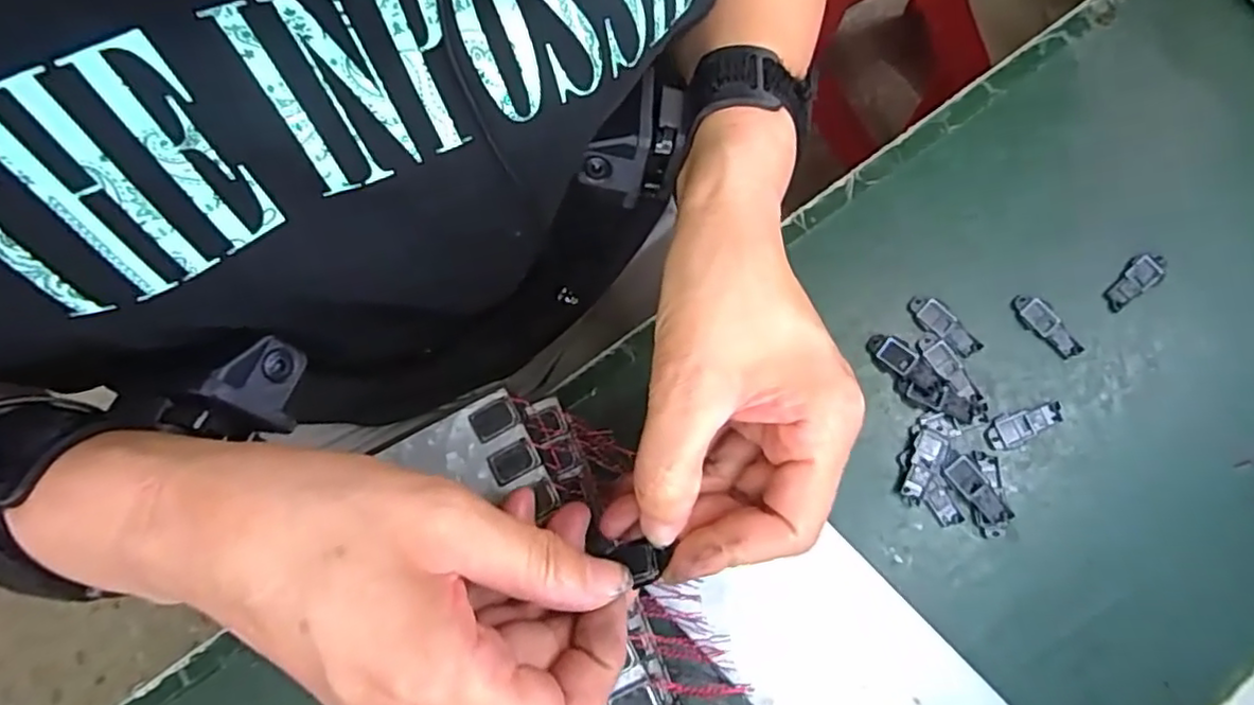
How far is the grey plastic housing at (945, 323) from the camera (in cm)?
34.5
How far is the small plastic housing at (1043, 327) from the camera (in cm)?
34.8
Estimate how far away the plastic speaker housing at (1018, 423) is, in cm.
33.4
